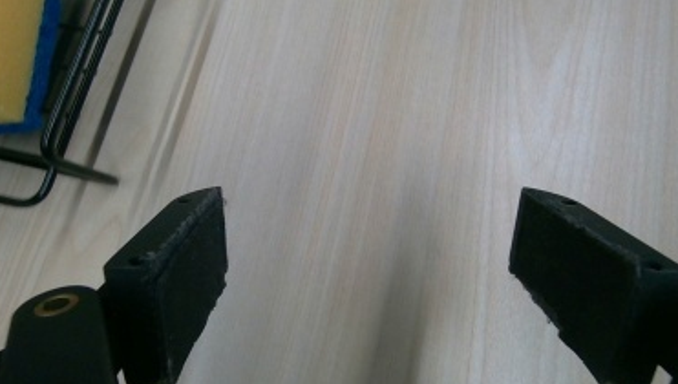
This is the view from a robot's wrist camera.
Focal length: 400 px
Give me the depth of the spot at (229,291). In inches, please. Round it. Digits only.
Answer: 6
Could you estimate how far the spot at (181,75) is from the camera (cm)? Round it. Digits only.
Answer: 18
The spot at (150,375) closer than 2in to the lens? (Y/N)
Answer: N
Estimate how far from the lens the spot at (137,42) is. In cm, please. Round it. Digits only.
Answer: 19
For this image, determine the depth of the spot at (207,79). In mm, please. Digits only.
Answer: 179
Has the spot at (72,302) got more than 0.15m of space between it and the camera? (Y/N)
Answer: N
